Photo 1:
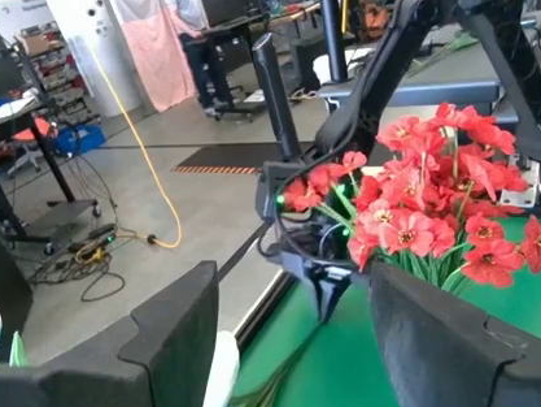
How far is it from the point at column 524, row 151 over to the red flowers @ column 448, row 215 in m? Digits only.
0.43
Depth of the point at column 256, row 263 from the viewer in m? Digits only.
2.29
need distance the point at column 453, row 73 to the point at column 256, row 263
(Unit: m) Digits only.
1.52
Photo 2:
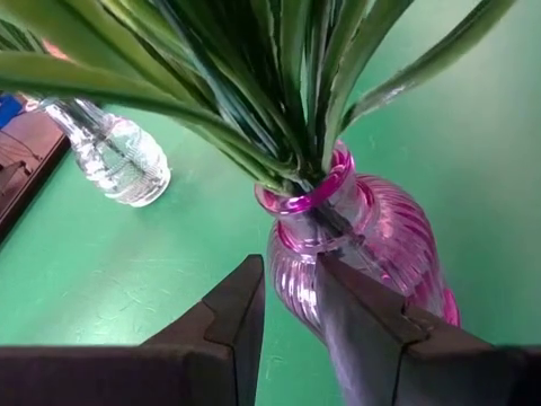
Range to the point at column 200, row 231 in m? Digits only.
0.31
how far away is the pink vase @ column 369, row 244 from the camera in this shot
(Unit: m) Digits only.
0.12
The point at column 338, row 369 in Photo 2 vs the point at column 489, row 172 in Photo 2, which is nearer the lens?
point at column 338, row 369 in Photo 2
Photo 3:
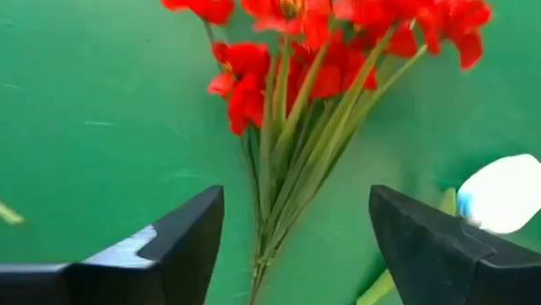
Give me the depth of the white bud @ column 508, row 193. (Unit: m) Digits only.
0.15
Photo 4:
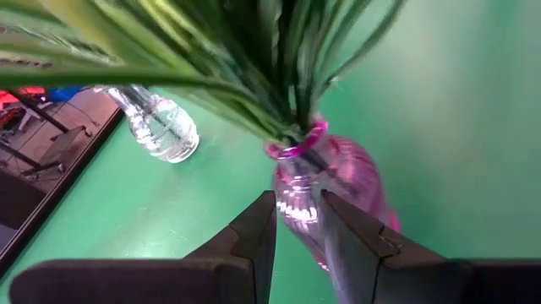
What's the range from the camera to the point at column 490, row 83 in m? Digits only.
0.25
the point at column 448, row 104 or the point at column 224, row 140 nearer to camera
point at column 448, row 104
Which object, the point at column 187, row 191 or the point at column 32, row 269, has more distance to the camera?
point at column 187, row 191
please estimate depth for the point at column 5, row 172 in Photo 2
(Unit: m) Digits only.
3.18
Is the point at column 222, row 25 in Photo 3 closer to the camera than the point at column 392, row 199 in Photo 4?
yes
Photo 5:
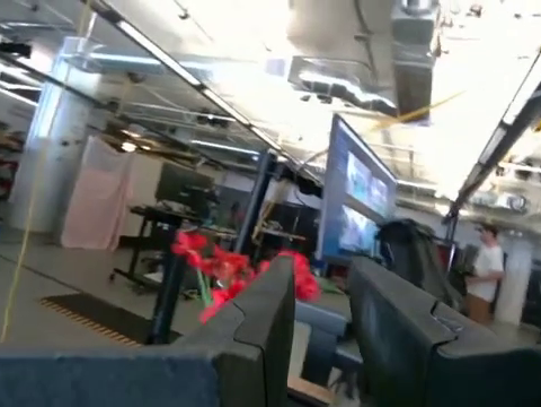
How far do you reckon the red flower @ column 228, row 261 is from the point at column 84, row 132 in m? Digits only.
6.23
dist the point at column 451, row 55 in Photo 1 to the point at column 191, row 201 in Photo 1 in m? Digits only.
2.42
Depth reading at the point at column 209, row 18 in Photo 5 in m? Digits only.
3.64
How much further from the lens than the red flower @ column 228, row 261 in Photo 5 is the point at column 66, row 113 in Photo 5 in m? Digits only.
5.27
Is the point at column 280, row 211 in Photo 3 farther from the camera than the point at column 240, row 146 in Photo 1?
no
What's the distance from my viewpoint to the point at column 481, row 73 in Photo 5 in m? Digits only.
3.08
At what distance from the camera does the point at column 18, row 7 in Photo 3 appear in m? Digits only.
0.17
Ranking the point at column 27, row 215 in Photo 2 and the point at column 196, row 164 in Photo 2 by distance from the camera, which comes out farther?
point at column 27, row 215 in Photo 2
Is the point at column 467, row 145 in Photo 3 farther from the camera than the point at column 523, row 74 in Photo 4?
no
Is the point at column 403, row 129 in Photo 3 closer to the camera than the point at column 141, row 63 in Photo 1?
yes
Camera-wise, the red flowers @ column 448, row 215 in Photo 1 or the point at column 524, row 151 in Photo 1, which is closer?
red flowers @ column 448, row 215 in Photo 1
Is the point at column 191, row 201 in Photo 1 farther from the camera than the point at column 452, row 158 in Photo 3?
yes
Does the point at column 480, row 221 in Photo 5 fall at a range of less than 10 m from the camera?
yes
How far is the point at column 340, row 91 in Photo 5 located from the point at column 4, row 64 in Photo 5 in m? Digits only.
4.78
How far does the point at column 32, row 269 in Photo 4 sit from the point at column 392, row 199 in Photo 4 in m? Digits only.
0.22
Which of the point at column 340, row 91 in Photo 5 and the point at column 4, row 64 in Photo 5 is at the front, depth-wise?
point at column 340, row 91 in Photo 5
